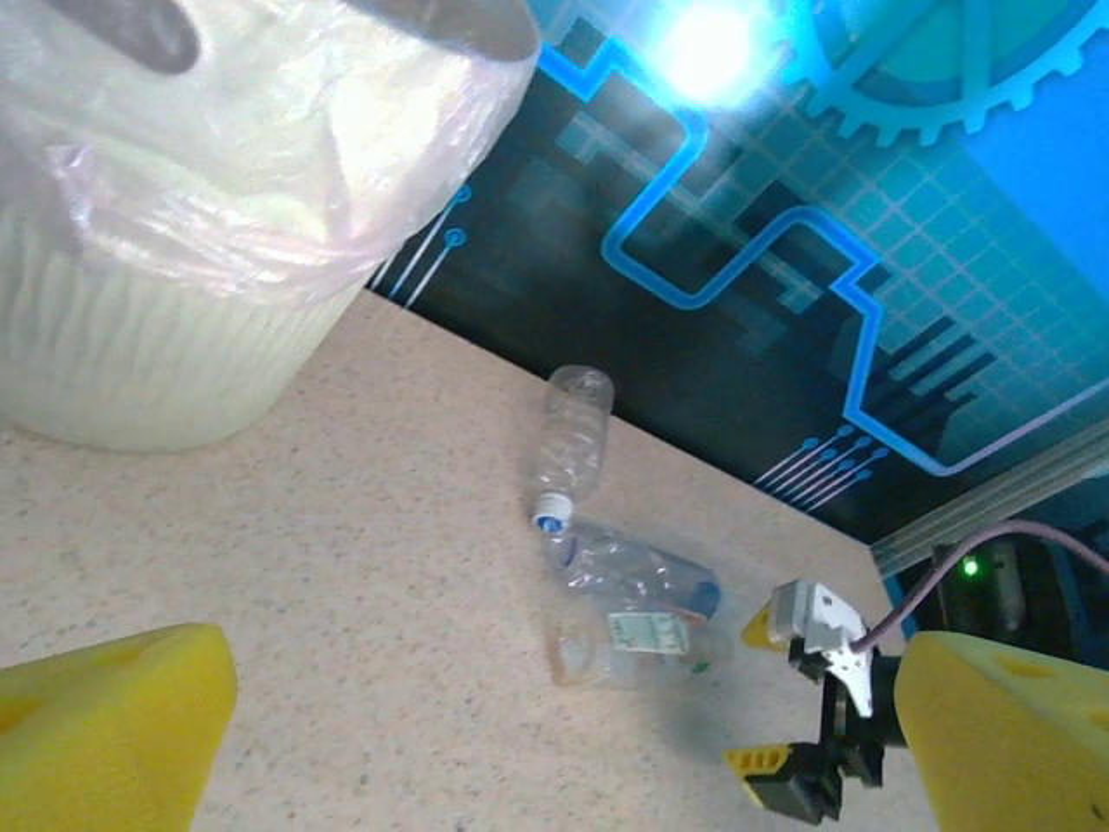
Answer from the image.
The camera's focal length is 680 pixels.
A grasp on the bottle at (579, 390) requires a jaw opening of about 5.8 cm.
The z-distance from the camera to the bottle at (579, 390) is 61.7 cm.
